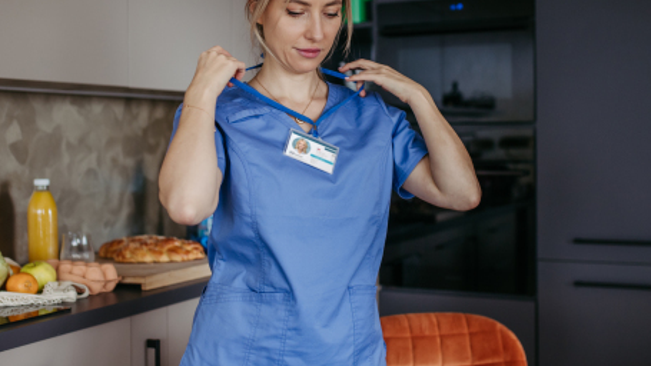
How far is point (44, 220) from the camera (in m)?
2.072
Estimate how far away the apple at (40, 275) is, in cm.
182.7
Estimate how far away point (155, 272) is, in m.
2.034
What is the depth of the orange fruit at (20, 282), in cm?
174.8
